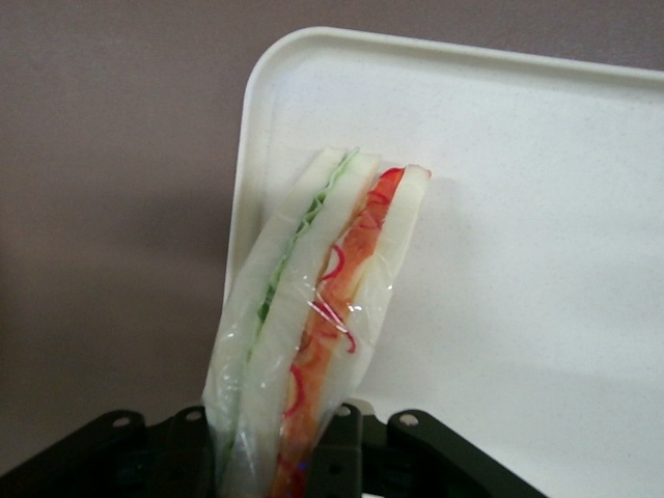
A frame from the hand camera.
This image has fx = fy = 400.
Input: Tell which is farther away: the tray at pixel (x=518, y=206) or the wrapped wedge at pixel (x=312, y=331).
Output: the tray
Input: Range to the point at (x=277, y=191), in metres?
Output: 0.203 metres
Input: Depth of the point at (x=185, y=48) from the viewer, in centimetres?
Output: 19.9 centimetres
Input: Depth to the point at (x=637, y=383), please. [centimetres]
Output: 19.4 centimetres
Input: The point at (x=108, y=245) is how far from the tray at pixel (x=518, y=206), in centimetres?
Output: 21.9 centimetres
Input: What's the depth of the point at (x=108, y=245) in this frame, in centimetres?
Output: 22.8 centimetres
